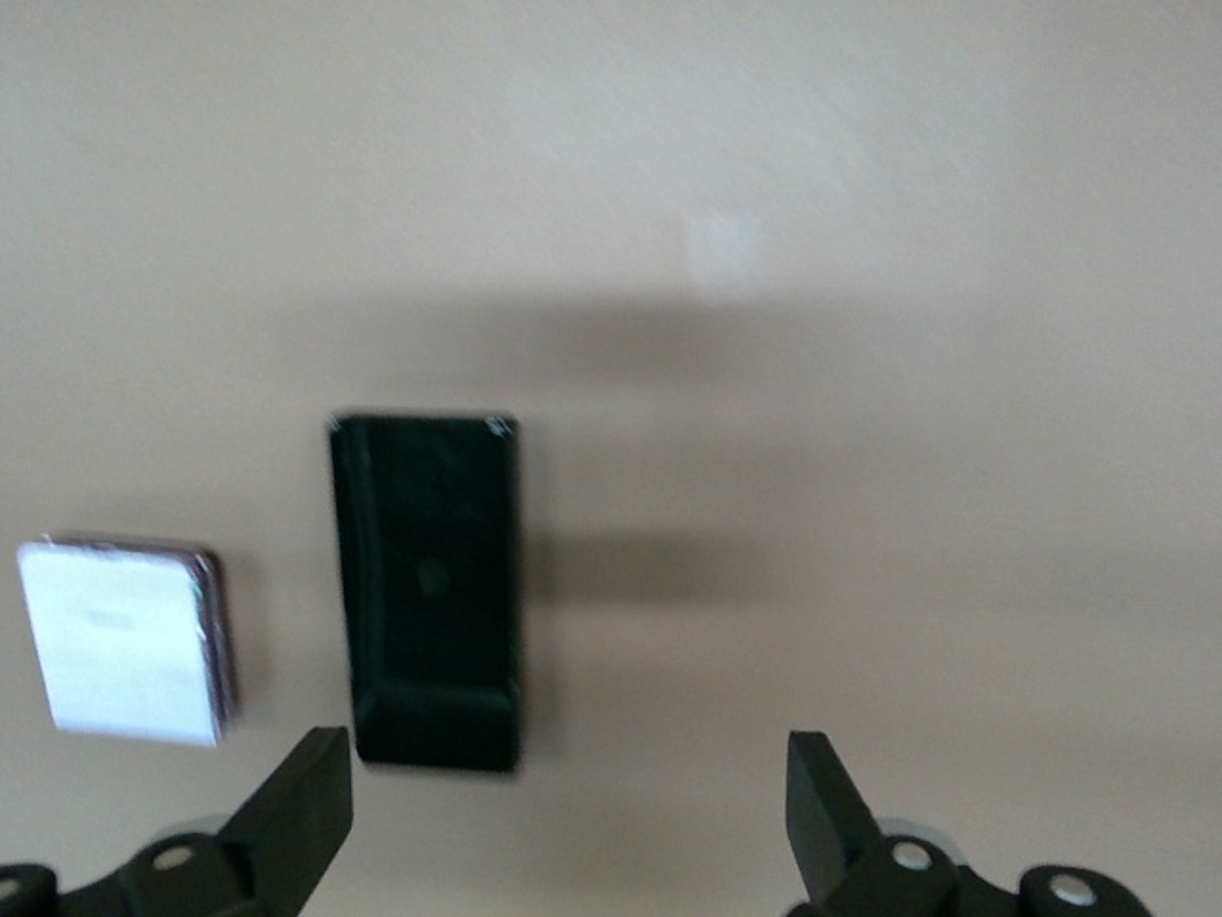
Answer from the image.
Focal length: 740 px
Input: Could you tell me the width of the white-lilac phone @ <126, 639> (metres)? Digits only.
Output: 0.080
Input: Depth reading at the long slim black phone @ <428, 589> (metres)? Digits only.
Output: 0.289
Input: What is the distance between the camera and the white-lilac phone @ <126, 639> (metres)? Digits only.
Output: 0.306
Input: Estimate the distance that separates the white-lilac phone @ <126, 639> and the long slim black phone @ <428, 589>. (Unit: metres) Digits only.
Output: 0.134
